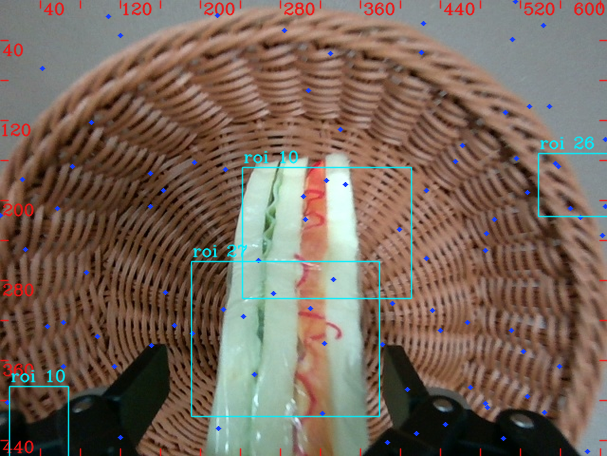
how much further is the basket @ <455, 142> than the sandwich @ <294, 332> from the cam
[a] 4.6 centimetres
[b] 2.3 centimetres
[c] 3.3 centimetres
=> [a]
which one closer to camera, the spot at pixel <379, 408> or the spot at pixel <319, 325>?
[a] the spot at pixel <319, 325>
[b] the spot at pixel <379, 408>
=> [a]
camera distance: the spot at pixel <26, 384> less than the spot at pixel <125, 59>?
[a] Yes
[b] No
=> [b]
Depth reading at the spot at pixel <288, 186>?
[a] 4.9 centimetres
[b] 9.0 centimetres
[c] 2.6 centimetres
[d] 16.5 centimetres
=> [d]
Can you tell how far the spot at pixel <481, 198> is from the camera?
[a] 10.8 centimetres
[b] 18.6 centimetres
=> [b]
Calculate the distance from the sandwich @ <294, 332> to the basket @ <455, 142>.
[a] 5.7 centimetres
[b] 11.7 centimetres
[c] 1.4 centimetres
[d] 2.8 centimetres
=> [b]
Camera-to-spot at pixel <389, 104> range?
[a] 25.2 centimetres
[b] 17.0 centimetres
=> [b]
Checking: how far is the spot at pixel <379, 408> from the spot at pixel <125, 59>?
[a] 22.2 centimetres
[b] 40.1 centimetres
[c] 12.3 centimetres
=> [a]
